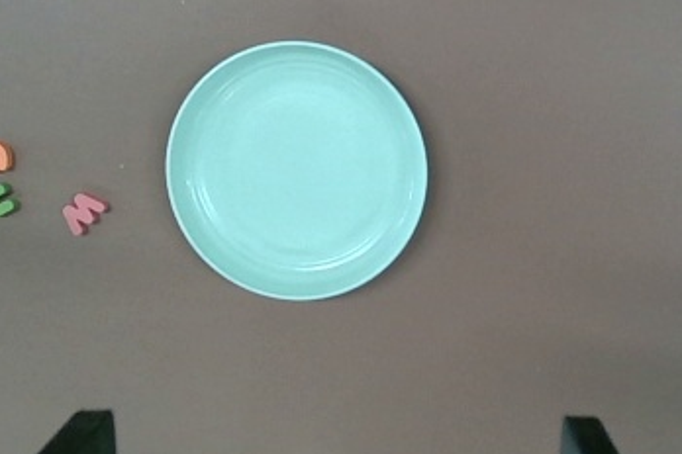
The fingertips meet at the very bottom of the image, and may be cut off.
The pale green plate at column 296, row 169: offset from the fingertips, in the hand frame? Answer: 6.1 cm left, 0.1 cm up, 43.2 cm forward
